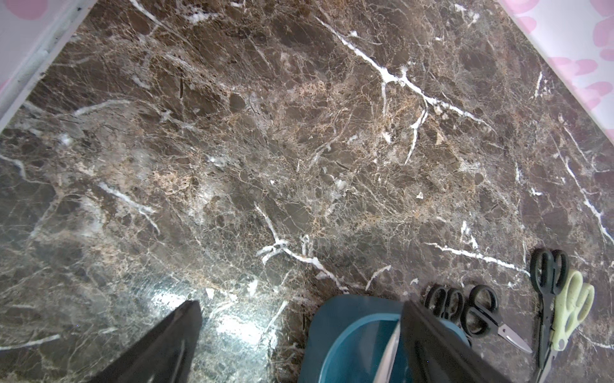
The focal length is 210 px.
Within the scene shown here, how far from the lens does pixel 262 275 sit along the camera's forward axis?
219 mm

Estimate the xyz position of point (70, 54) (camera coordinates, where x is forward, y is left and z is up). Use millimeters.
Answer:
(175, 187, 105)

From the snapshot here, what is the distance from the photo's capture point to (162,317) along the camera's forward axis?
196mm

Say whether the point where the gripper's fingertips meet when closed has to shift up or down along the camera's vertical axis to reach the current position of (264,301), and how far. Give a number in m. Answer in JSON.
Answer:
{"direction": "down", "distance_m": 0.055}

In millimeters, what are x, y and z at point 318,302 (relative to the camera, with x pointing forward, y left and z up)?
(236, -21, -114)

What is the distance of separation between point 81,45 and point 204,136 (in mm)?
113

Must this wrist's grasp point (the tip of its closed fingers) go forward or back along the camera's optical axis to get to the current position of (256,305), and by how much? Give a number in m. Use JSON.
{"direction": "forward", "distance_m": 0.123}

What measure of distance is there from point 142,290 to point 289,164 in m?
0.172

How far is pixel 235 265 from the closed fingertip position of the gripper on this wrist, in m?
0.134

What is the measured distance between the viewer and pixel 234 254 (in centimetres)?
21.1

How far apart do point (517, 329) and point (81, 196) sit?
1.861 feet

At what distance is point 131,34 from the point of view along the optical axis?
18.6 cm

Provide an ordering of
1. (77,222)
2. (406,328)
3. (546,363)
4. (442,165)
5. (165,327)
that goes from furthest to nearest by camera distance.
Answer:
(546,363), (442,165), (77,222), (406,328), (165,327)

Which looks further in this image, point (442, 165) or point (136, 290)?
point (442, 165)

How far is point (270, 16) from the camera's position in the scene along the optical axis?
218mm

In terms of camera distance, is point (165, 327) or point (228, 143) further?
point (228, 143)

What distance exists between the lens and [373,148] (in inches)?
9.92

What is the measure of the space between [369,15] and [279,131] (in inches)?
6.67

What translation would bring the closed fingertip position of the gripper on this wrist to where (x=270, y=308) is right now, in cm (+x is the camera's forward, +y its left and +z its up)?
(12.7, 3.1, -6.3)

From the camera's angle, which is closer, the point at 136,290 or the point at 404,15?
the point at 136,290

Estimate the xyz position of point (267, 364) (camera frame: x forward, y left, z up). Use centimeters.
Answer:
(22.2, 3.3, -16.9)

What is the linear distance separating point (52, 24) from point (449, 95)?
1.342 ft

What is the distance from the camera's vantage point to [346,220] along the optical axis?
24.4 centimetres

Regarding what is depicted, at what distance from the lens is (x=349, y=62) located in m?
0.242

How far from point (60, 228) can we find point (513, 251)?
53.7 cm

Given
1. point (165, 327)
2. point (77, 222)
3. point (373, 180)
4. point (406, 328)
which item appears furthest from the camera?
point (373, 180)

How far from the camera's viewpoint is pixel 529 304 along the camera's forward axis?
0.332m
